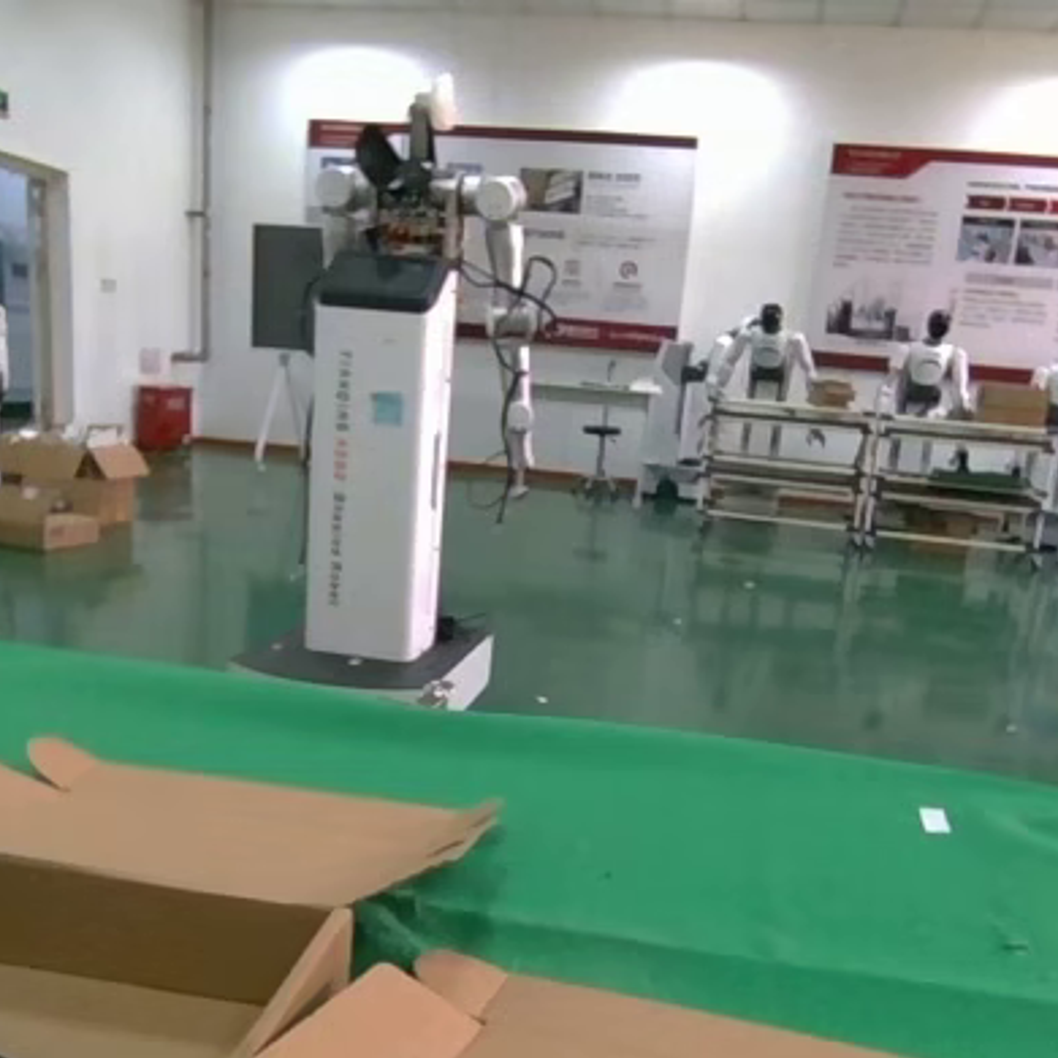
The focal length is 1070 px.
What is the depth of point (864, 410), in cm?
607.2
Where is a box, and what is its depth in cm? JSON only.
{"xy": [1005, 405], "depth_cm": 580.0}
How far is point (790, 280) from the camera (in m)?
6.343
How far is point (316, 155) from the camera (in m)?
6.567
